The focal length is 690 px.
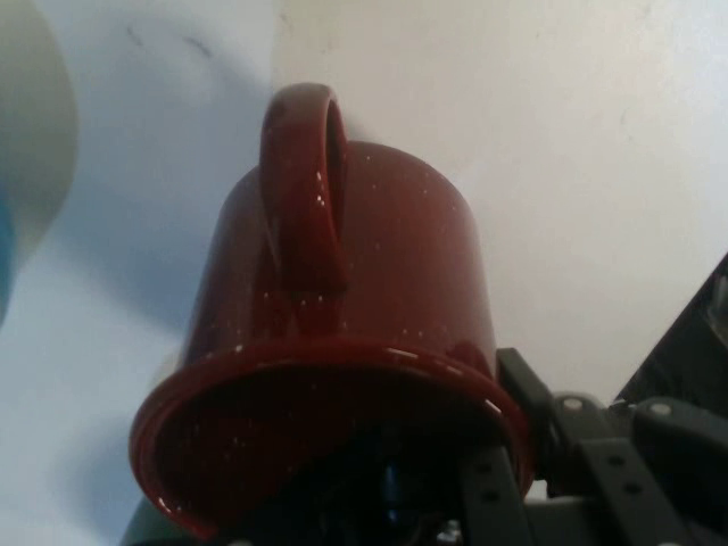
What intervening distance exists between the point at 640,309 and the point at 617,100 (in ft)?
0.307

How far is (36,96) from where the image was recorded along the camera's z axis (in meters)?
0.273

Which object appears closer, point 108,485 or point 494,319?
point 494,319

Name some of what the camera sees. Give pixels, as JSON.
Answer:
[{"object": "speckled dark-red enamel mug", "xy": [342, 341]}]

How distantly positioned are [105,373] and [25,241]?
0.070 metres

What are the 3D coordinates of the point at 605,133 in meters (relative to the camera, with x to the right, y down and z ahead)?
(0.096, -0.055, 0.276)

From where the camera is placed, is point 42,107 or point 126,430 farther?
point 126,430

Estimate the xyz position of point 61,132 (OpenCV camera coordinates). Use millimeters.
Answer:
(-121, -56, 278)

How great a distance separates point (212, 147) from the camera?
0.280 m

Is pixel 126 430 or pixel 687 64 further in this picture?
pixel 126 430

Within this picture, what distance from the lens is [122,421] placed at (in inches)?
13.07

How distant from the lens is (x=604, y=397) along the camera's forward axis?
323mm

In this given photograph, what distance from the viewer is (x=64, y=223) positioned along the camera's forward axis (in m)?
0.293

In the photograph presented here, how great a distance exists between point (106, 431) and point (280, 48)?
200 mm

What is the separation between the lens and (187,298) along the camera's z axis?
30.6cm

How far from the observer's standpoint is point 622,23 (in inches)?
10.23

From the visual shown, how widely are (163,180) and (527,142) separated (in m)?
0.149

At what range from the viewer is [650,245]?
0.964 feet
